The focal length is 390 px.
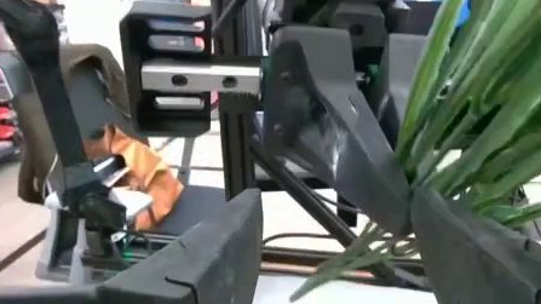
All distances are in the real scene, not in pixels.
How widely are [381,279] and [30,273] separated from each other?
2.155 metres

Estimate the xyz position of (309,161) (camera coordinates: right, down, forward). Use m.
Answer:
(0.016, 0.004, 0.156)

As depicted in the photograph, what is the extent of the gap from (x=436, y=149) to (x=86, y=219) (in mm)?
639

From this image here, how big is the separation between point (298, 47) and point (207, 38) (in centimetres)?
3.9

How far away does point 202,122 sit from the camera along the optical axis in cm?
17.6

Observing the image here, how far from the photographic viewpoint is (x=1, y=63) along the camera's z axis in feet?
3.763

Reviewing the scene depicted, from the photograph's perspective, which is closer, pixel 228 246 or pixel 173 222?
pixel 228 246

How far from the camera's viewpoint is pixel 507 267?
63mm

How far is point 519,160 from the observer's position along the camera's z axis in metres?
0.105

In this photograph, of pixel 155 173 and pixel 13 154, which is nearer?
pixel 155 173

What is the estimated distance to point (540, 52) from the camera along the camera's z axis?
0.096 metres

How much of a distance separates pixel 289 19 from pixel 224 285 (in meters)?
0.123

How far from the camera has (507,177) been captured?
0.107 m

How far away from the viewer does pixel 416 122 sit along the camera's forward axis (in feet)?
0.392

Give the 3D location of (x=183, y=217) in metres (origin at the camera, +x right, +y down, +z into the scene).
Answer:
(-0.304, 0.230, 1.416)

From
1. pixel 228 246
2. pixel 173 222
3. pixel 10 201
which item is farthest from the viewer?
pixel 10 201

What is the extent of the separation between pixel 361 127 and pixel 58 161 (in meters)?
0.629

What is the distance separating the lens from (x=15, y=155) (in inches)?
144.63

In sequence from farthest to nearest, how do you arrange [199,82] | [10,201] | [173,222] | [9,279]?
[10,201] > [9,279] > [173,222] > [199,82]

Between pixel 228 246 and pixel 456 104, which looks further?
pixel 456 104

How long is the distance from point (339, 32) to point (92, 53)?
1462 millimetres

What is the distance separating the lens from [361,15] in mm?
159

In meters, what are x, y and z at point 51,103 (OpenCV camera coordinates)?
(-0.324, -0.072, 0.600)
